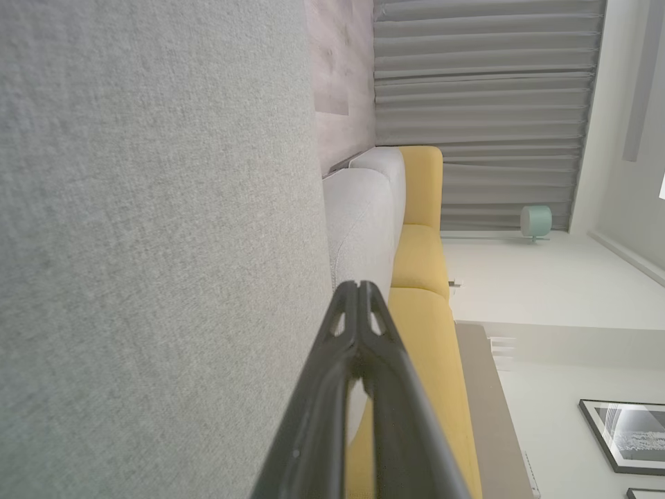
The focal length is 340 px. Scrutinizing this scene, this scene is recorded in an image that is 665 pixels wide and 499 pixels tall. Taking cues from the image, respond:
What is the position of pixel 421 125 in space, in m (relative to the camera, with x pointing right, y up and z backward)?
(0.910, 1.262, -3.463)

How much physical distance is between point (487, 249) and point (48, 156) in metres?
3.392

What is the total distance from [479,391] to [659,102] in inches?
111.59

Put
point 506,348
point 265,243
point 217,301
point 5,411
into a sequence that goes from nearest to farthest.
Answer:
point 5,411, point 217,301, point 265,243, point 506,348

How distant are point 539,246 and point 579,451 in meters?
2.196

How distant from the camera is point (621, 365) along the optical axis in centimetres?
182.7

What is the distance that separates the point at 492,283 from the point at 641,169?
1.726 m

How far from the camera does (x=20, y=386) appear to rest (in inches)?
3.94

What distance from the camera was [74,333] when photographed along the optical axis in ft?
0.376

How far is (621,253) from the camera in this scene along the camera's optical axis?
108.85 inches

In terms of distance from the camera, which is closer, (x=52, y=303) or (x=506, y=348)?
(x=52, y=303)

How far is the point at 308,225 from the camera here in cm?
32.9

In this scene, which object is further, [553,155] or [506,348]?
[553,155]

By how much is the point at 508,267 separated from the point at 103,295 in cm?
297.5

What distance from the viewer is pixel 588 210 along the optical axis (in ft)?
10.477

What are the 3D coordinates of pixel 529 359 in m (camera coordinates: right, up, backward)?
(1.188, -0.663, -1.934)

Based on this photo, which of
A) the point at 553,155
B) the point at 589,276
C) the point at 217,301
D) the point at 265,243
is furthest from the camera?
the point at 553,155

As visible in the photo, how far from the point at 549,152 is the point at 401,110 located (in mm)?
1535

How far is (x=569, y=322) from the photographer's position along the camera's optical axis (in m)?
1.878

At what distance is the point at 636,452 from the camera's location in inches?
49.98

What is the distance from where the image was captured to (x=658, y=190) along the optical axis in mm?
2465

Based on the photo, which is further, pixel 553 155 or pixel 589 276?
pixel 553 155

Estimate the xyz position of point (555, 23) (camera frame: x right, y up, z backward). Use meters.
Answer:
(1.979, 2.018, -2.898)
